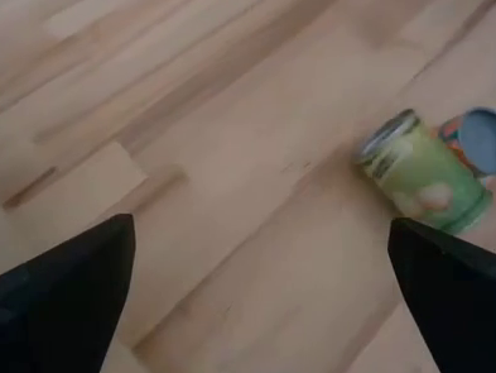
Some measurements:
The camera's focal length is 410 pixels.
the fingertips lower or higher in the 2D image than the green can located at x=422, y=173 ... lower
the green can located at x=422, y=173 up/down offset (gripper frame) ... down: 6.3 cm
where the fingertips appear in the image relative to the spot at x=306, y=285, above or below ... above
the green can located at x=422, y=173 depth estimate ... 33.4 cm
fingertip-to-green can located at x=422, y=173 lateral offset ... right: 14.3 cm
